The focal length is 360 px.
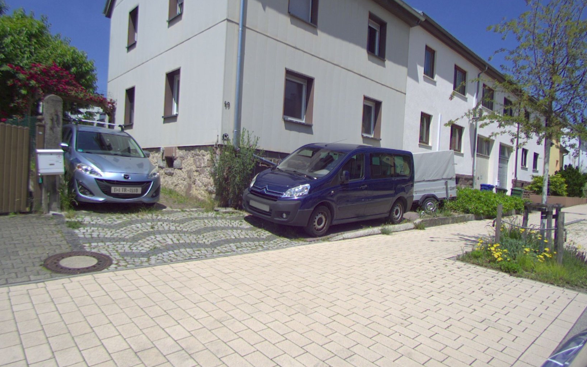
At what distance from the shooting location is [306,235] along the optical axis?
23.7 feet

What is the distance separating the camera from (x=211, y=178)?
8.64m

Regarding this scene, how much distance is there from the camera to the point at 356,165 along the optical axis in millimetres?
8599

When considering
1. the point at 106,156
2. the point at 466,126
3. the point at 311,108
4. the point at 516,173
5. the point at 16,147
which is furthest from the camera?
the point at 516,173

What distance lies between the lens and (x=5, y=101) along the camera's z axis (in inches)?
477

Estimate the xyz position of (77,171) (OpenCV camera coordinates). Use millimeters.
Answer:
(-4026, -216, 6443)

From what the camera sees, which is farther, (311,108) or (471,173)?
(471,173)

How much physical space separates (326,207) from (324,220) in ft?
0.85

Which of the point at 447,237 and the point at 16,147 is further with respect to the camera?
the point at 447,237

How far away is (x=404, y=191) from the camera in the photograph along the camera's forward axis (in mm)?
9343

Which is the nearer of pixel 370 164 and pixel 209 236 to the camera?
pixel 209 236

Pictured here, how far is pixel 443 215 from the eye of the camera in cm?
1085

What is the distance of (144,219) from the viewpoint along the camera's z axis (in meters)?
6.52

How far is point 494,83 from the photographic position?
711cm

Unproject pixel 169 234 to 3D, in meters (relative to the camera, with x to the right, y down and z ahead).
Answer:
(-2.09, 0.82, 5.94)

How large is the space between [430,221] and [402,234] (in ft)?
7.25

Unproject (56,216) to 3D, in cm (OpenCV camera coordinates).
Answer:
(-397, 54, 578)

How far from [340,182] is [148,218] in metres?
3.86

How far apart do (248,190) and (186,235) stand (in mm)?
2011

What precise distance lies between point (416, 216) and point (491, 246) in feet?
13.5

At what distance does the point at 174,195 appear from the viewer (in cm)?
949

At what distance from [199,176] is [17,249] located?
493cm

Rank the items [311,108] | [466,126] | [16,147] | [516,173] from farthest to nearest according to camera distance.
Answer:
[516,173] > [466,126] > [311,108] > [16,147]
